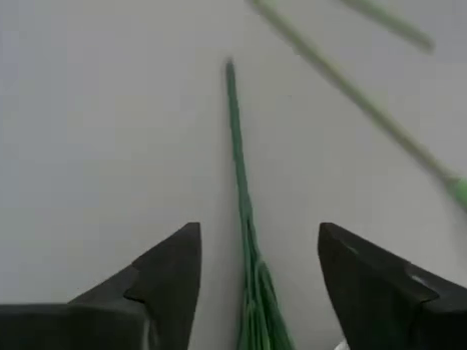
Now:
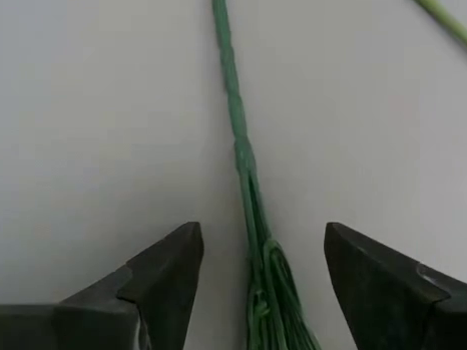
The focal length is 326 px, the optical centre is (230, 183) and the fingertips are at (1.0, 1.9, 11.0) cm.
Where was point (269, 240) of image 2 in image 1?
[258, 260]
